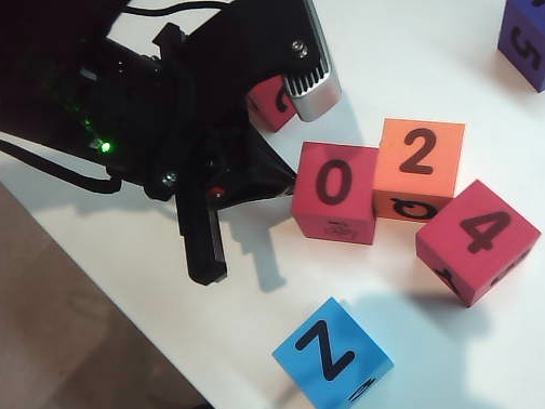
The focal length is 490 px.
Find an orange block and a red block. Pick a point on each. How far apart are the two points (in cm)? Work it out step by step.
Orange block: at (420, 152), depth ~ 30.6 cm
Red block: at (333, 194), depth ~ 31.1 cm
Difference across the image ~ 5.9 cm
Depth difference = 31.1 - 30.6 = 0.5 cm
Straight-line distance = sqrt(difference across the image**2 + depth difference**2) = sqrt(5.9**2 + 0.5**2) = 5.9 cm
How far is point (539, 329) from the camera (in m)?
0.313
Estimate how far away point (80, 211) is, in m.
0.409
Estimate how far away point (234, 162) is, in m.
0.250
